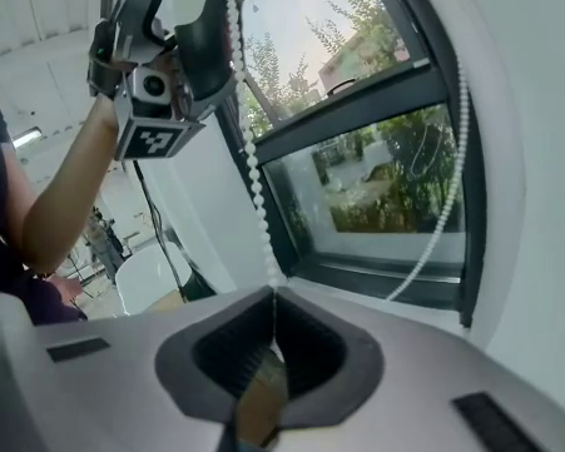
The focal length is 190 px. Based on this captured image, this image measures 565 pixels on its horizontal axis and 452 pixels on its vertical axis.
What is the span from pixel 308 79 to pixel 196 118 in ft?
2.209

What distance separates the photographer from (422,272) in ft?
1.955

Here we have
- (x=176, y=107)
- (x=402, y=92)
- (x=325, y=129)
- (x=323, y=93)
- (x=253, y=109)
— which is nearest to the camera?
(x=176, y=107)

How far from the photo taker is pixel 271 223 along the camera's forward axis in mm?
875

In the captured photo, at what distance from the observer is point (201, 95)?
0.118 m

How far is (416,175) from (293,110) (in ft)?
1.826

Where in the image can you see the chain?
[251,173]

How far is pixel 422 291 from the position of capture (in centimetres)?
54.4

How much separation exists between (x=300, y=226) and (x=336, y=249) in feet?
0.758

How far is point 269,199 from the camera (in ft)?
2.840

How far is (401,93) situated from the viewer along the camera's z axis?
0.971 feet

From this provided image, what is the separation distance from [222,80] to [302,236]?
0.911 metres

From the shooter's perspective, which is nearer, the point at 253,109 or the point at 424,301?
the point at 424,301

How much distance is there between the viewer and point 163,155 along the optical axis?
15.4 cm

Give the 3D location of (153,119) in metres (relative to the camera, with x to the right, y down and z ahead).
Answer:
(-0.095, -0.075, 0.107)

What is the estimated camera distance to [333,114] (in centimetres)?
42.0

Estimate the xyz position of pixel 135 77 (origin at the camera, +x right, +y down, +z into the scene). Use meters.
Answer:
(-0.105, -0.101, 0.086)

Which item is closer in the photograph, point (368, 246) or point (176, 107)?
point (176, 107)
